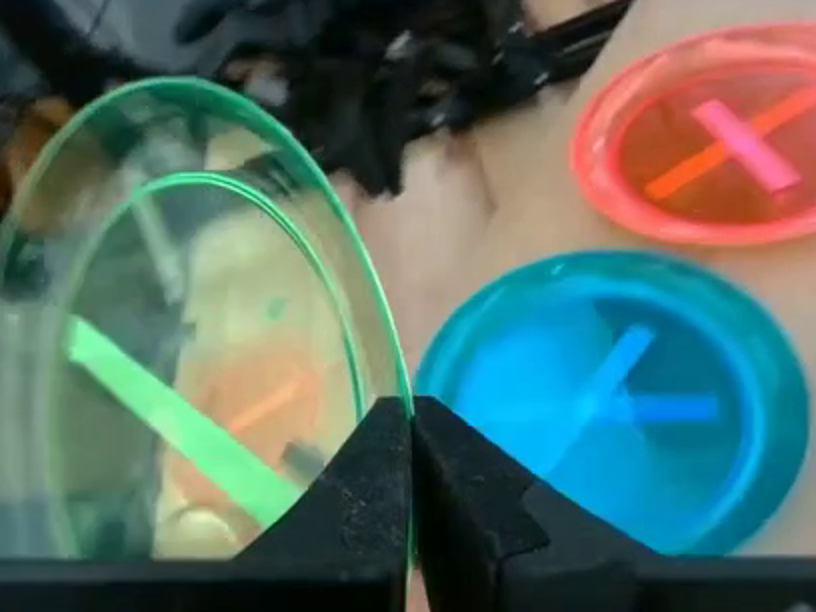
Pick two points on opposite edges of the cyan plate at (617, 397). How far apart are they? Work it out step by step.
True size ≈ 15.1 cm
Edges: (491, 284), (793, 485)
Apparent size = √((793 - 491)² + (485 - 284)²) = 363 px
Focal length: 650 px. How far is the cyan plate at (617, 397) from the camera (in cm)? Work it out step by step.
Depth = focal length · true size / apparent size = 650 · 15.1 / 363 = 27.0 cm
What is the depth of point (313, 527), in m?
0.063
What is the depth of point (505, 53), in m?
0.638
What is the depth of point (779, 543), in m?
0.228
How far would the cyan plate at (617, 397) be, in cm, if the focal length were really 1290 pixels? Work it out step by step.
Depth = focal length · true size / apparent size = 1290 · 15.1 / 363 = 53.7 cm
